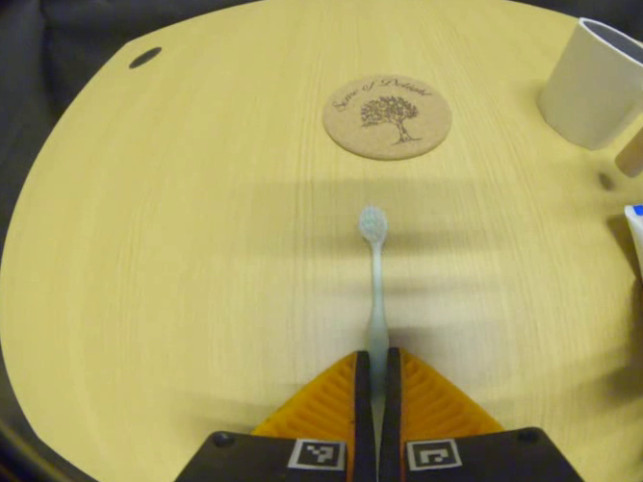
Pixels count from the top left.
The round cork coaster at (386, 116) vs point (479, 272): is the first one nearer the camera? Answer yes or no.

no

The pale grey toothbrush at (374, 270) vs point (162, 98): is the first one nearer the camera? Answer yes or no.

yes

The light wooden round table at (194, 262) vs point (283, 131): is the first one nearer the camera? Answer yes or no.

yes

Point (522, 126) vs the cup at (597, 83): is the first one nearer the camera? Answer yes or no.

no

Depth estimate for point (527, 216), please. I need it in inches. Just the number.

6.0

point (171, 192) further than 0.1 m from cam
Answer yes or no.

yes

